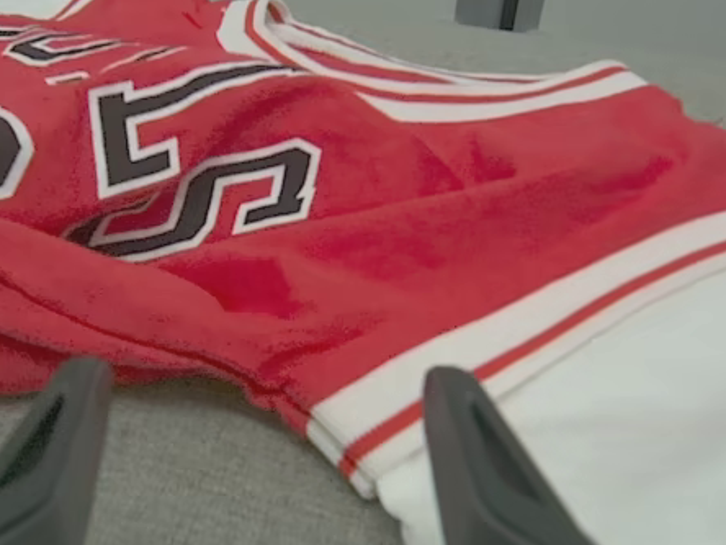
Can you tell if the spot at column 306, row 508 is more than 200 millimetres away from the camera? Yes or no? No
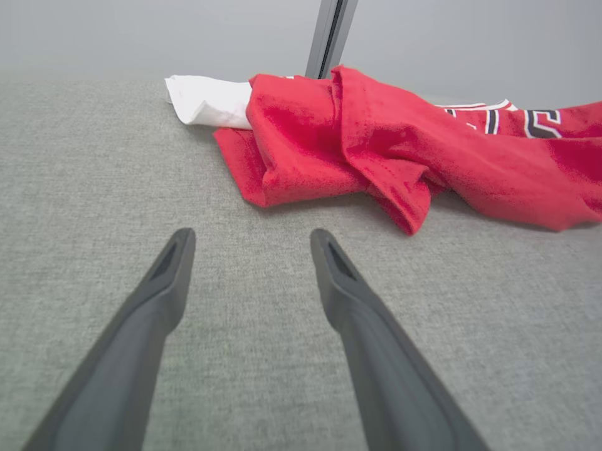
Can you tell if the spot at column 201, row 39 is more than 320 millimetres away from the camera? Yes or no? Yes
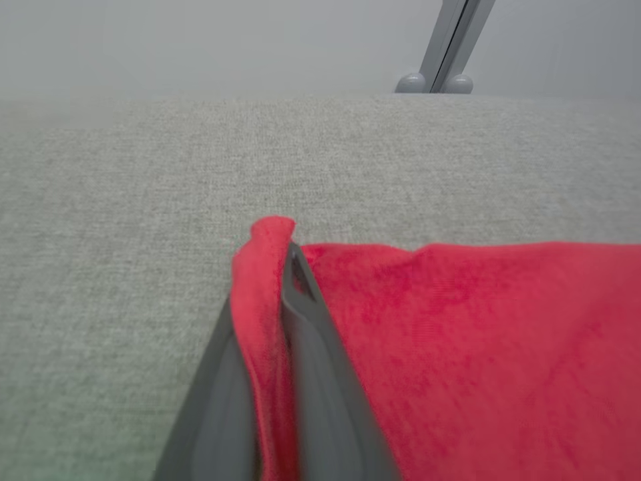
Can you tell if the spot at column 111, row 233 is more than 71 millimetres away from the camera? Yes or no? Yes
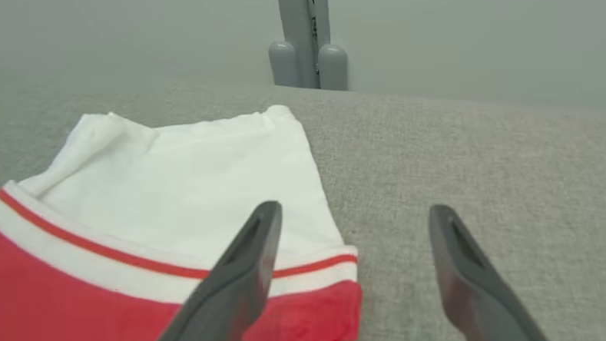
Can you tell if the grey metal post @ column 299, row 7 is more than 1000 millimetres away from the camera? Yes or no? No
